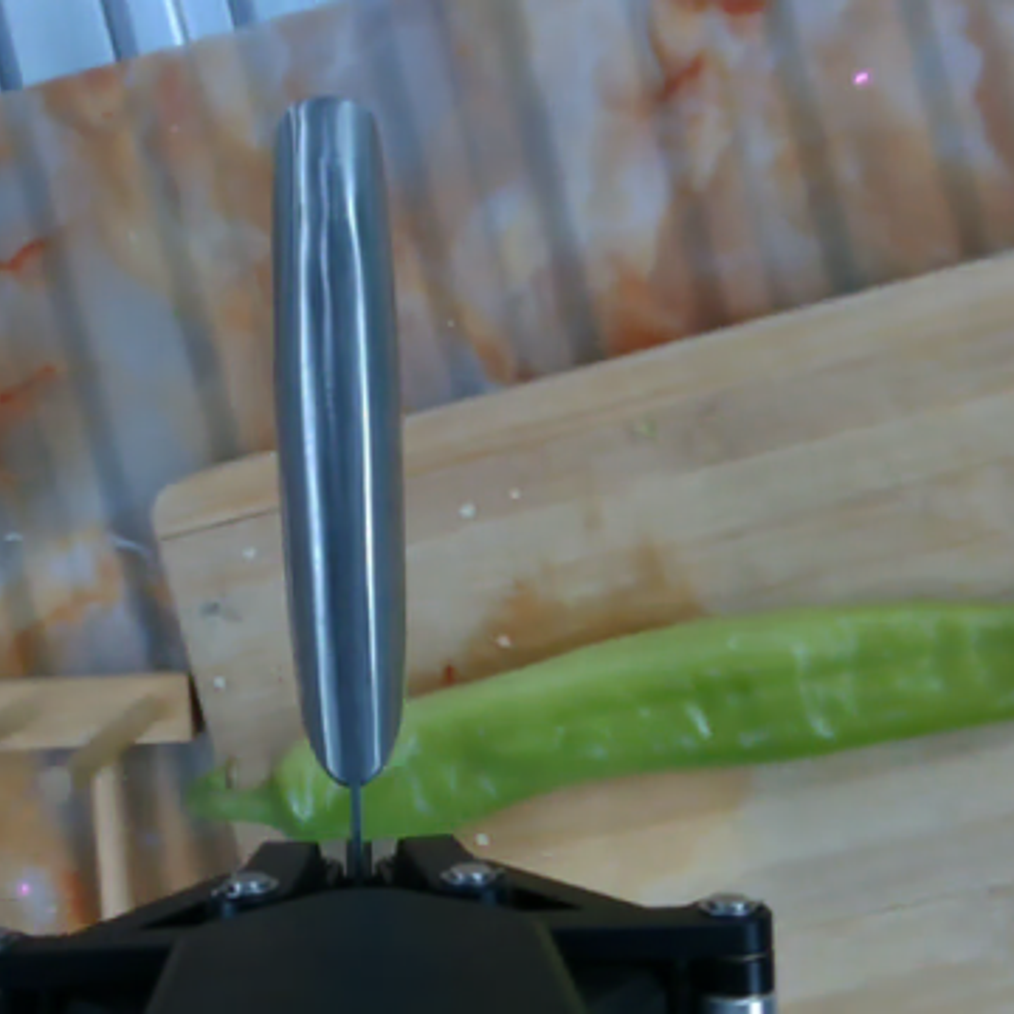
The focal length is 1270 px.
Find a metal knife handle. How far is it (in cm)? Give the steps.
Location: (333, 240)
Edge pixels: (326, 99), (352, 783)
Size in pixels = sqrt((352 - 326)^2 + (783 - 99)^2) = 684 px
Physical size ≈ 8.5 cm
Depth = focal length * physical size / size in pixels = 1270 * 8.5 / 684 = 15.8 cm
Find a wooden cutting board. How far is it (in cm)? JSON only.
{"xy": [975, 432], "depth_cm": 37.8}
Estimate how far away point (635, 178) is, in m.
0.401
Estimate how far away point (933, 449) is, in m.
0.379
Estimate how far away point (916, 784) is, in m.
0.382
